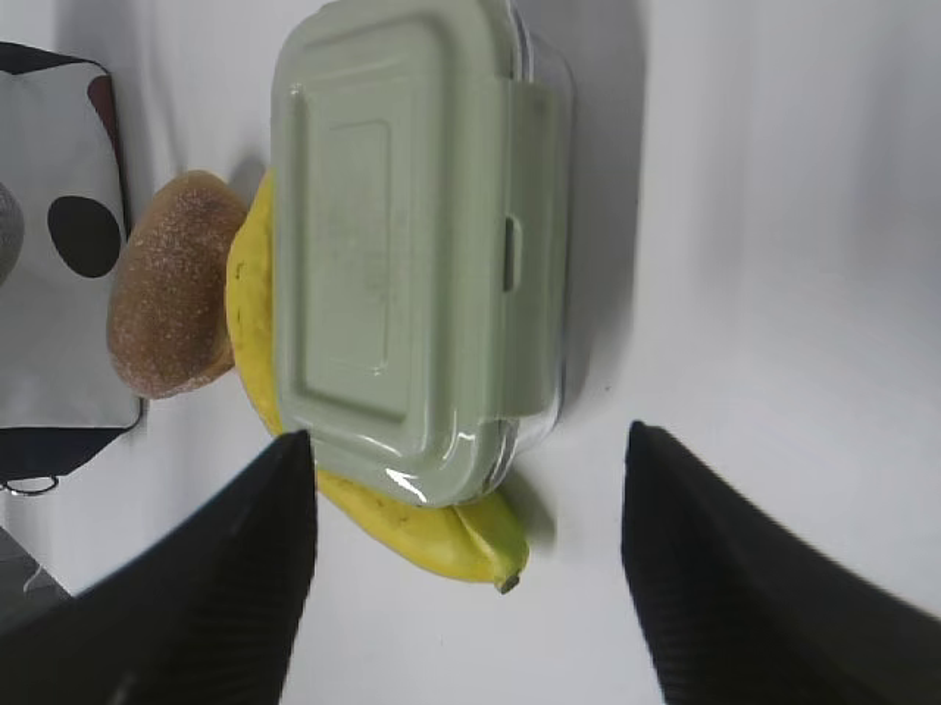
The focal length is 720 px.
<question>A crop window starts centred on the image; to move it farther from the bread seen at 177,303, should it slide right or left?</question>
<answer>right</answer>
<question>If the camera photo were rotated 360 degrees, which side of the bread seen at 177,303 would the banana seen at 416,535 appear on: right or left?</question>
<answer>right</answer>
